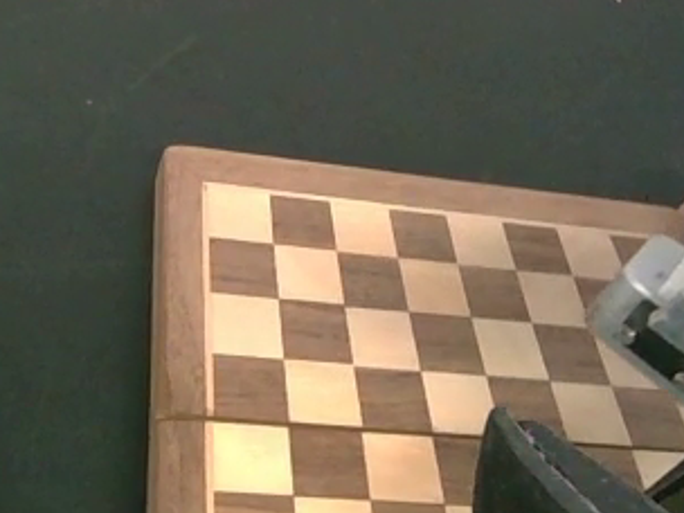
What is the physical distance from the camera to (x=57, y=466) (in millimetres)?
343

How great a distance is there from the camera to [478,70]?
1.891 ft

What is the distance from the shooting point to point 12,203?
1.326ft

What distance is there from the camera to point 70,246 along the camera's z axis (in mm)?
401

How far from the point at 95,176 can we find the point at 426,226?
0.17 m

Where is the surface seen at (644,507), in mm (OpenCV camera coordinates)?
(24, 20, 77)

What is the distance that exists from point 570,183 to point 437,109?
87 millimetres

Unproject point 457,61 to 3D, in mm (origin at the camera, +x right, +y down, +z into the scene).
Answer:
(73, -126, 575)

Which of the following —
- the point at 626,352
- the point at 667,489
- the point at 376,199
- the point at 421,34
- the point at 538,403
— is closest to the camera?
the point at 626,352

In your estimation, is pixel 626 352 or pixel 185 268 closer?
pixel 626 352

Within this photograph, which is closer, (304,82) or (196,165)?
(196,165)

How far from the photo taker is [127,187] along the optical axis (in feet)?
1.42

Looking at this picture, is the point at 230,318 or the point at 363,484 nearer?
the point at 363,484

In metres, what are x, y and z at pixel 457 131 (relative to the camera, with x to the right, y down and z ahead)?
(0.067, -0.075, 0.534)

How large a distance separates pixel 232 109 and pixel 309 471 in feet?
0.71

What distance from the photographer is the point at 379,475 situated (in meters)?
0.36

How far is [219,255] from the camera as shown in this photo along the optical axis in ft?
1.30

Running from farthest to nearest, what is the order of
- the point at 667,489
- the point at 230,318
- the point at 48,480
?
the point at 230,318
the point at 48,480
the point at 667,489

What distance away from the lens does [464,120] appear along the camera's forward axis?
1.782 ft

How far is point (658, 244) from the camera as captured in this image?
279 mm

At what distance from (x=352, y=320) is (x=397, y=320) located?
0.85 inches

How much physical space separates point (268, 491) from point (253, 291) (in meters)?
0.09

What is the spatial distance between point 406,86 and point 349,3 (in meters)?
0.08
